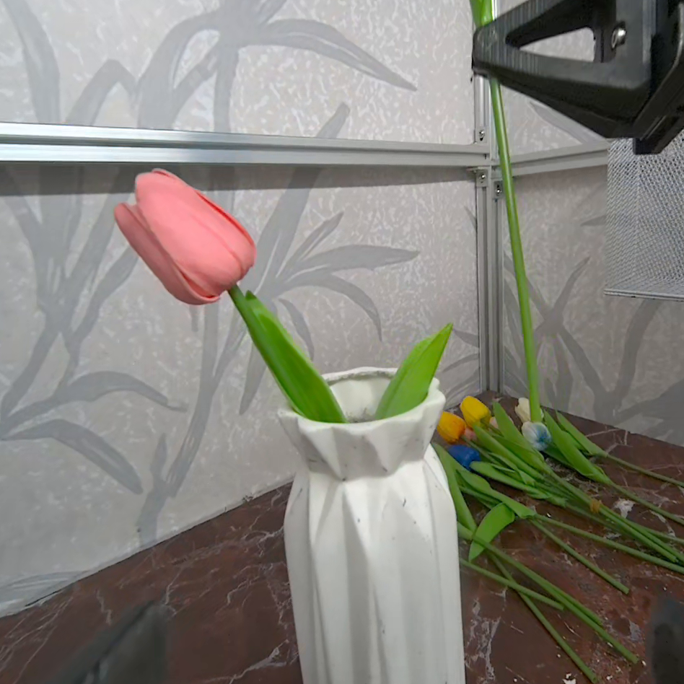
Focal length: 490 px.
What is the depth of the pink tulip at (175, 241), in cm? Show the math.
Actual size ≈ 3.1 cm
Opposite edges: (150, 269), (212, 203)
Apparent size = √((212 − 150)² + (269 − 203)²) = 91 px
Distance from the camera = focal length × actual size / apparent size = 490 × 3.1 / 91 = 16.7 cm
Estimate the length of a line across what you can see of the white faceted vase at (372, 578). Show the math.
Actual size ≈ 7.4 cm
Opposite edges: (290, 585), (459, 572)
Apparent size = √((459 − 290)² + (585 − 572)²) = 169 px
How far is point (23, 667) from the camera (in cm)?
38.8
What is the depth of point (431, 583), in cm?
20.5
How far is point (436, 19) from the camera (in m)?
0.746
